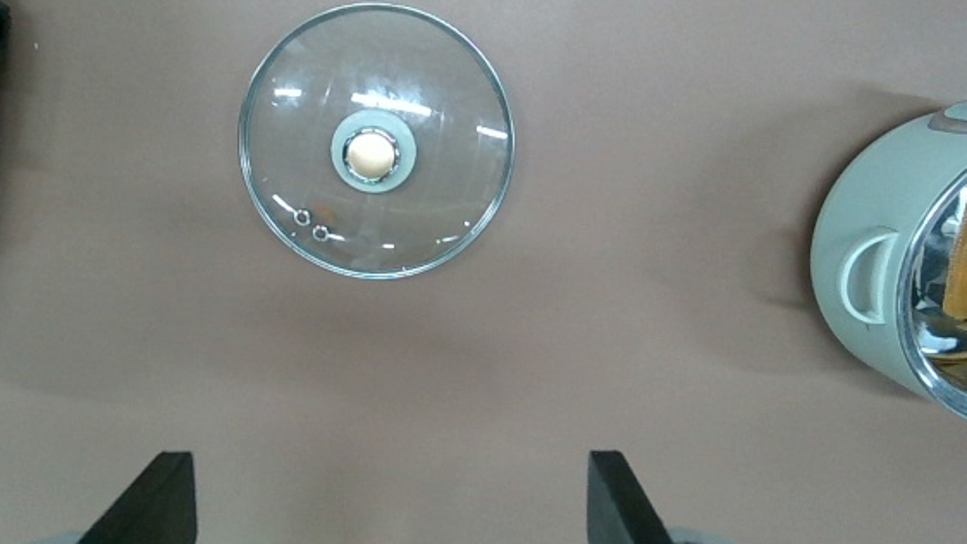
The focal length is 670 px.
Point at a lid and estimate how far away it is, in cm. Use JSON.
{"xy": [379, 133], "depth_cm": 53.7}
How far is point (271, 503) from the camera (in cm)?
65.4
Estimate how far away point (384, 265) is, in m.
0.608
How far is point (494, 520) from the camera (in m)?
0.661
